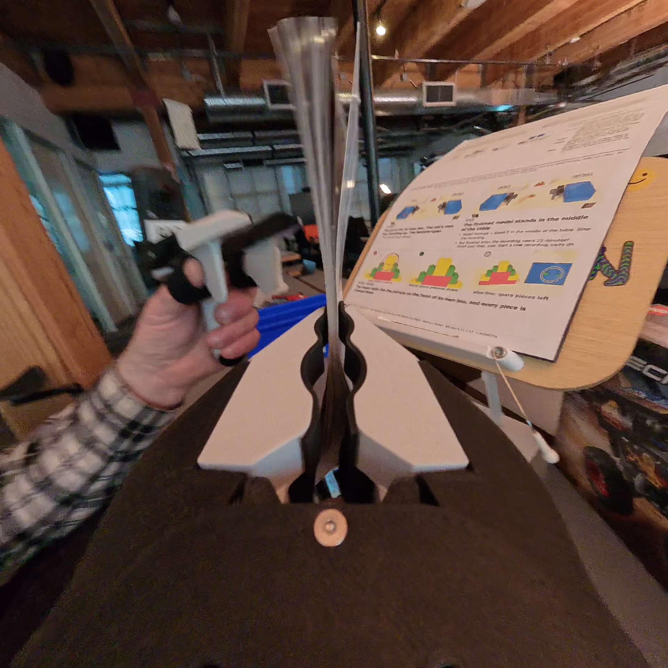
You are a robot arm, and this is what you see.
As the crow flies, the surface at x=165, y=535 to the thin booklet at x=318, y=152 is twelve centimetres.
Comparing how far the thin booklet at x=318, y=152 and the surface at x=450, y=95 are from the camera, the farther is the surface at x=450, y=95.
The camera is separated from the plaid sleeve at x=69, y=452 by twenty-eight centimetres.
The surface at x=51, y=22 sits three hundred three centimetres from the camera.
